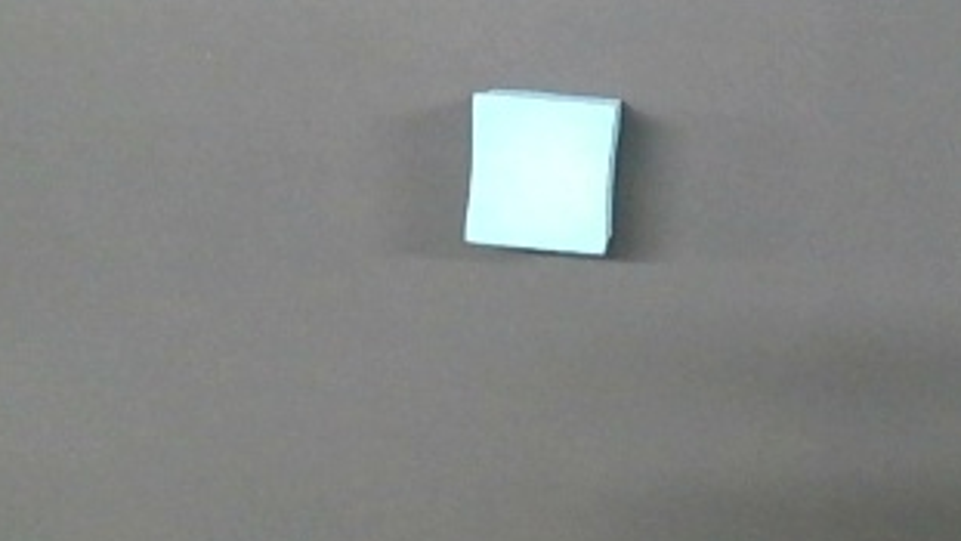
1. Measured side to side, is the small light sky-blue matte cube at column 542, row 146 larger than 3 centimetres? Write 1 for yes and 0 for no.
1
